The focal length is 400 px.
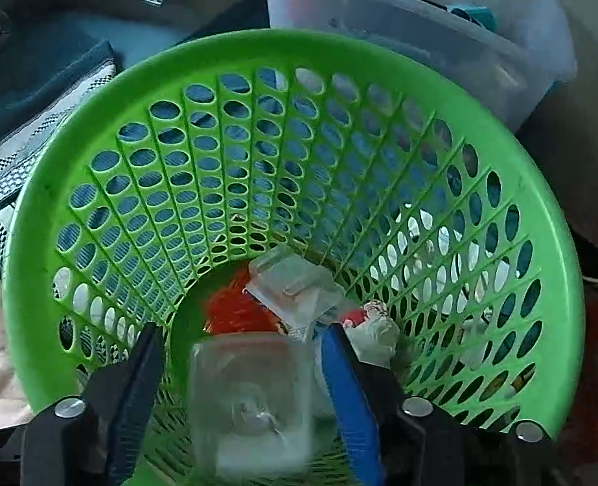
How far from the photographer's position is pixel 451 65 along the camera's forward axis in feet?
1.418

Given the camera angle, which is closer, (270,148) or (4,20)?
(270,148)

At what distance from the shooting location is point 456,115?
0.221 metres

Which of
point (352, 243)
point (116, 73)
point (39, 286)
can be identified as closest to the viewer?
point (39, 286)

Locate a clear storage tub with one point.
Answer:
[421, 30]

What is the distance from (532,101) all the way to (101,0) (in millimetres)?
895

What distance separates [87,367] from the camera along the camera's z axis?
146mm

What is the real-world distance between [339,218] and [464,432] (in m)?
0.265

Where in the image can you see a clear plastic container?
[254, 406]

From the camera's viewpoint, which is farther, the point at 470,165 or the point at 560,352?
the point at 470,165

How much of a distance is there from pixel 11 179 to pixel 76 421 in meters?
0.622

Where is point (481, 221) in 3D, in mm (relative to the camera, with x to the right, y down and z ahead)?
(117, -13, 235)

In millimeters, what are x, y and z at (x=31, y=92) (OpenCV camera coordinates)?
(-518, -299, 616)

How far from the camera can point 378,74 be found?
0.227 meters

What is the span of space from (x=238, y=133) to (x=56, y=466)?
238 mm

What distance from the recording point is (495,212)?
222 millimetres

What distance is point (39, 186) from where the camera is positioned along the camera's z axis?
0.144 metres

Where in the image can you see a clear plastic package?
(291, 283)

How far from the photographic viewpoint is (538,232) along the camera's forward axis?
0.635 ft

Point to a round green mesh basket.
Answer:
[557,245]

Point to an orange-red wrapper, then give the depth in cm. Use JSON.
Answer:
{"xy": [234, 310], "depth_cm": 36.4}

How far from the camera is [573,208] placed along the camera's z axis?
29.20 inches
